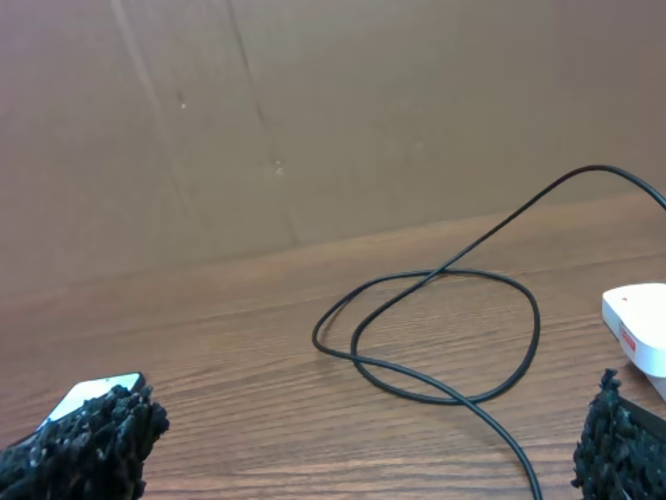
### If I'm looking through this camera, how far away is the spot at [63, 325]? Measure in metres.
It's 0.620 metres away.

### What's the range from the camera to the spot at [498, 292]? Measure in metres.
The spot at [498, 292] sits about 0.436 metres away.

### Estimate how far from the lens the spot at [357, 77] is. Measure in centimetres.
55.9 centimetres or so.

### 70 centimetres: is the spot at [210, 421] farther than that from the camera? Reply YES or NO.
NO.

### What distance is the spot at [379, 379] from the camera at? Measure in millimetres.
It's 371 millimetres away.

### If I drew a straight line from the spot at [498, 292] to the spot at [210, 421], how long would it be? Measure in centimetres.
Best guess: 28.9 centimetres.

